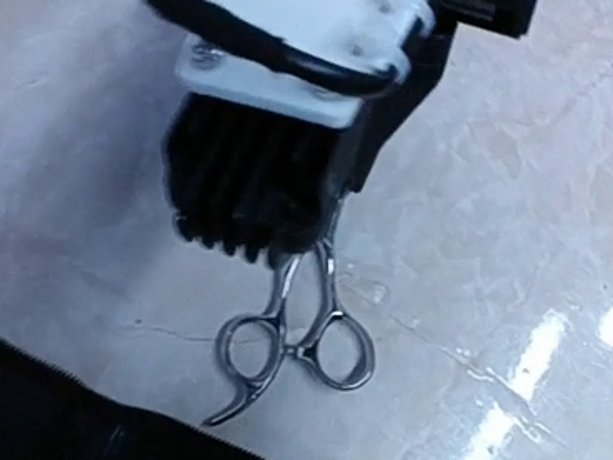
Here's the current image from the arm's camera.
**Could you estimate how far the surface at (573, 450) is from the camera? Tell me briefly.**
20.9 centimeters or so.

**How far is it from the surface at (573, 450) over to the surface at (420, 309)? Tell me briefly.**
About 8.7 centimeters apart.

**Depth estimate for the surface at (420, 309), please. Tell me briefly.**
Approximately 22.4 centimeters.

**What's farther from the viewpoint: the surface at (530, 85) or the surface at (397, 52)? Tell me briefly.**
The surface at (530, 85) is farther.

